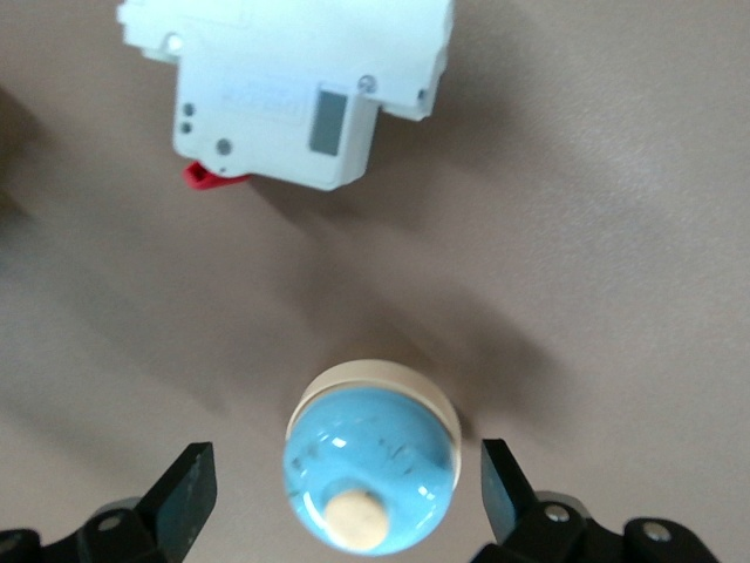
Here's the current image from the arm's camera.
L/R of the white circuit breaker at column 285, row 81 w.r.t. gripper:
Left.
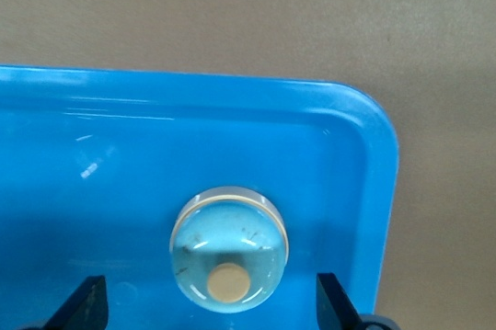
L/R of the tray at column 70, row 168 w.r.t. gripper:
Left.
